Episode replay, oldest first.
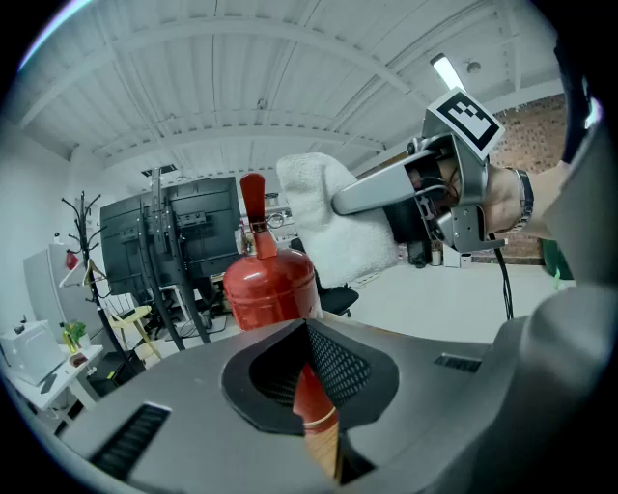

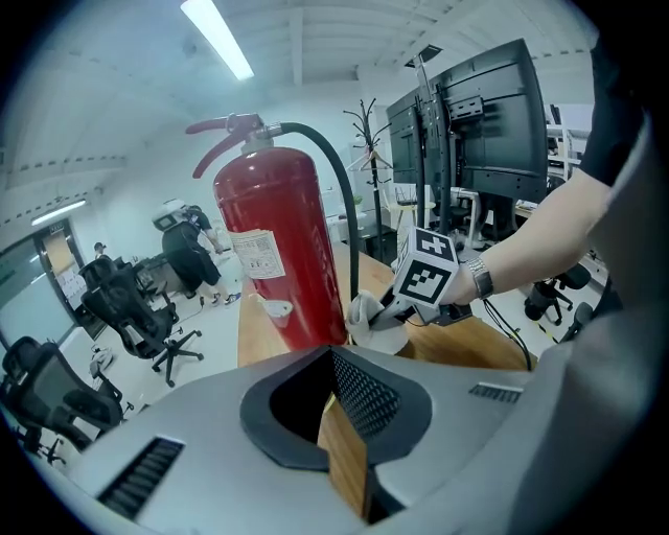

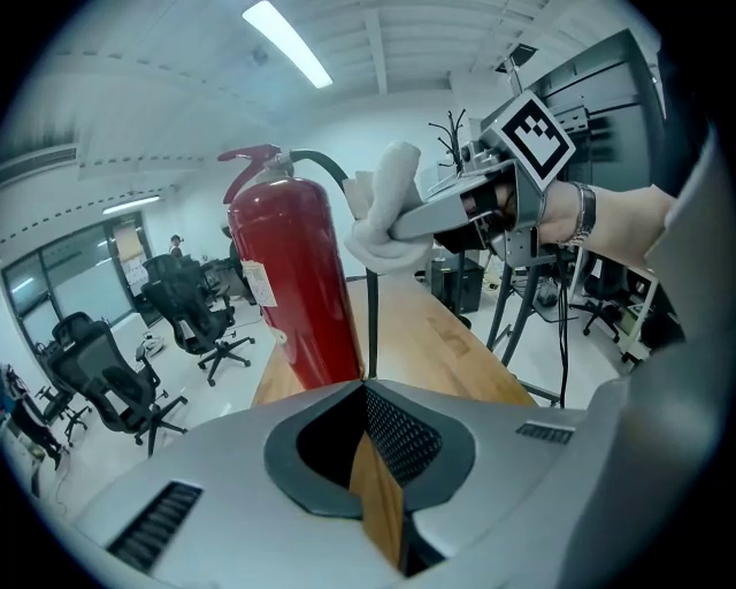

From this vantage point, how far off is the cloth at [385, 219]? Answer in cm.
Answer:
15.3
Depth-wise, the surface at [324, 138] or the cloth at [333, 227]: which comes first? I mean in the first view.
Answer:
cloth at [333, 227]
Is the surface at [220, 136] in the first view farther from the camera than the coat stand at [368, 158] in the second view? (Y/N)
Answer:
Y
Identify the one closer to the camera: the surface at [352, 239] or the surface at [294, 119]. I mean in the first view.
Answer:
surface at [352, 239]
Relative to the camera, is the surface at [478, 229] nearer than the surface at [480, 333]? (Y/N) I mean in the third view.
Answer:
Y
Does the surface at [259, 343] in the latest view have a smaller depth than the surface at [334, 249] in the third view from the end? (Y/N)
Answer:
N
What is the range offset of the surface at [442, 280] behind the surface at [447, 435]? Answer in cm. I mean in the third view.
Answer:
151.8
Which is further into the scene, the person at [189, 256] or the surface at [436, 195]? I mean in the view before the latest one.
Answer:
surface at [436, 195]
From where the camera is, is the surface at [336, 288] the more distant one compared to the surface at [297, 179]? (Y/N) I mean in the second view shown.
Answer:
Y
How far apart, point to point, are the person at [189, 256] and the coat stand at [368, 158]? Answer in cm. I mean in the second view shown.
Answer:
201.2
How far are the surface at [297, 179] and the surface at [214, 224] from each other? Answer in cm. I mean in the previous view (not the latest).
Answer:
279.4
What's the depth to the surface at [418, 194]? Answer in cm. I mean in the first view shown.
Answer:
10.2
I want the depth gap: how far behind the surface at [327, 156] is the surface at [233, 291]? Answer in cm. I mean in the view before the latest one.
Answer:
195.8
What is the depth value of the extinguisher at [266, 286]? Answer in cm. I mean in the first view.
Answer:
14.7
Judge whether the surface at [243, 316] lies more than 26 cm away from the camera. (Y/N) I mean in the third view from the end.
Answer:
N
